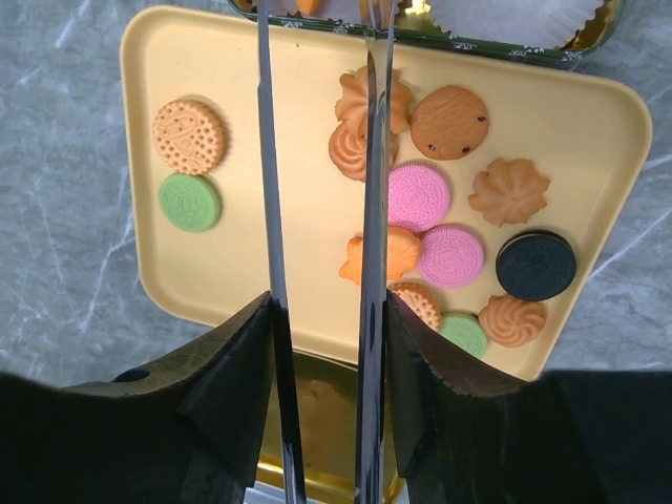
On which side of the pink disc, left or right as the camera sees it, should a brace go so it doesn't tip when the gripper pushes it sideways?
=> Right
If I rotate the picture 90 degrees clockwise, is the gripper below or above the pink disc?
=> Above
